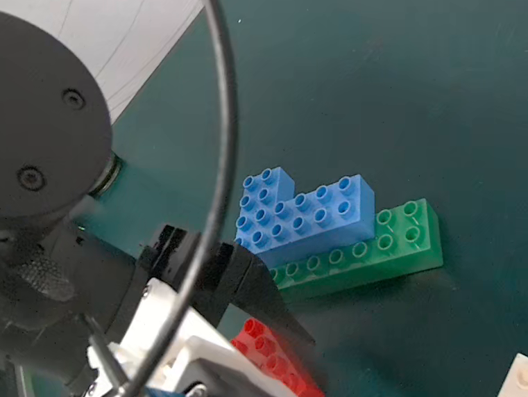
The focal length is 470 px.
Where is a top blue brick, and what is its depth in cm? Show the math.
Location: (288, 229)
Opposite edges: (236, 228), (371, 189)
Span in pixels = sqrt((371 - 236)^2 + (228 - 189)^2) = 141 px
True span: about 9.3 cm
Distance from the camera = focal length * true span / span in pixels = 470 * 9.3 / 141 = 31.0 cm
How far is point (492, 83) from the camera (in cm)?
31.4
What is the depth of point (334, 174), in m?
0.354
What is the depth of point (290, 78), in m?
0.462
